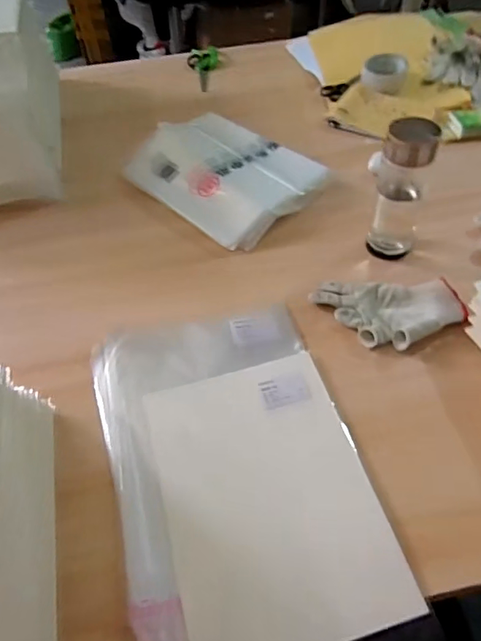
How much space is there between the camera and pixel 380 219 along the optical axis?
670 millimetres

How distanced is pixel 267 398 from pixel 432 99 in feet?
2.324

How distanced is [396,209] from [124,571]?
0.539 metres

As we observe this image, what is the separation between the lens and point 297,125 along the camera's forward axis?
0.926 m

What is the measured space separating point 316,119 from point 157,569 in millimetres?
807

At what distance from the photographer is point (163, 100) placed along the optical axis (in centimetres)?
102.0

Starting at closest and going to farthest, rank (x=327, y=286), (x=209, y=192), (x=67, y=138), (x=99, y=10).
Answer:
(x=327, y=286), (x=209, y=192), (x=67, y=138), (x=99, y=10)

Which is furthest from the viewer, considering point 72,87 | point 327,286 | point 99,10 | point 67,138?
point 99,10

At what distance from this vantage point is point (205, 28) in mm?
2151

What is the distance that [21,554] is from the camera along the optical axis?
1.411 feet

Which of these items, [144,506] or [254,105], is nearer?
[144,506]

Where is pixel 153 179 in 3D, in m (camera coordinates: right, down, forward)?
(-0.148, -0.241, 0.831)

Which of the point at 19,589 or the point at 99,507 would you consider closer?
the point at 19,589

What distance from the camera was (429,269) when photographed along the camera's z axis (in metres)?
0.700

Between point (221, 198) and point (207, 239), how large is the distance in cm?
8.2

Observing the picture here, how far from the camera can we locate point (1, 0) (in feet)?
2.769

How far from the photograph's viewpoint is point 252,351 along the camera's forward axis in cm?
61.5

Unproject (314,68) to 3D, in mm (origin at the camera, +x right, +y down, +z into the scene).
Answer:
(166, -566, 1097)

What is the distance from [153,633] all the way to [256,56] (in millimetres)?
1154

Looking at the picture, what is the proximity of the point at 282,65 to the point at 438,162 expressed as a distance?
0.470m

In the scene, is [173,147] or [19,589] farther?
[173,147]

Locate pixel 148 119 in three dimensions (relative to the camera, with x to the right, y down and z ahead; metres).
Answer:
(-0.186, -0.406, 0.986)

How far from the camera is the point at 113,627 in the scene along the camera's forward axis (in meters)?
0.440
